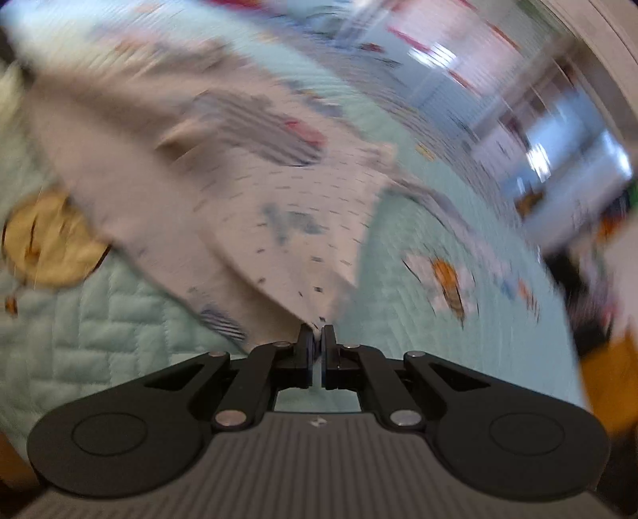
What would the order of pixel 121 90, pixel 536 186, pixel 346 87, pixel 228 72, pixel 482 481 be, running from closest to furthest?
1. pixel 482 481
2. pixel 121 90
3. pixel 228 72
4. pixel 346 87
5. pixel 536 186

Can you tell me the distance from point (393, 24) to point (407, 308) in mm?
2447

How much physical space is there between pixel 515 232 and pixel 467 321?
2.537 feet

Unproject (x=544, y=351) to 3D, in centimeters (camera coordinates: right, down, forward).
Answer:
(40.0, 16.1, 40.5)

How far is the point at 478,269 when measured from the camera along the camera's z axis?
16.44 inches

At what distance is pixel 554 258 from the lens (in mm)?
1362

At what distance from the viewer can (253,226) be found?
0.687ft

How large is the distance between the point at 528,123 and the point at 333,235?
2.76m

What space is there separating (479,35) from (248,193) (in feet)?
8.10

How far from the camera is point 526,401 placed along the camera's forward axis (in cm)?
5.4

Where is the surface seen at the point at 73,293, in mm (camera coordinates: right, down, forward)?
(-127, 16, 113)

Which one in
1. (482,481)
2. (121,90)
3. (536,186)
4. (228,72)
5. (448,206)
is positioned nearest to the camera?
(482,481)

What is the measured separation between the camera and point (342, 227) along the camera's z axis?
0.892ft

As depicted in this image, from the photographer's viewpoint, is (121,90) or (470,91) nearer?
(121,90)

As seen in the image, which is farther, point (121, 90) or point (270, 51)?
point (270, 51)

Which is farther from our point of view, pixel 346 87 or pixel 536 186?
pixel 536 186

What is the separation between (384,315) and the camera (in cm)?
23.6

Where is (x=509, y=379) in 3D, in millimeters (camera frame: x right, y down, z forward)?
(229, 143, 287)

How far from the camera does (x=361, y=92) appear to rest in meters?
0.85

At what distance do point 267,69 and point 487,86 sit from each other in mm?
2128

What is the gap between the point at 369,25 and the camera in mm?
1801

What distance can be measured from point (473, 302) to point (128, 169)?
394mm

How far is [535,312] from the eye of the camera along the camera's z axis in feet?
1.58
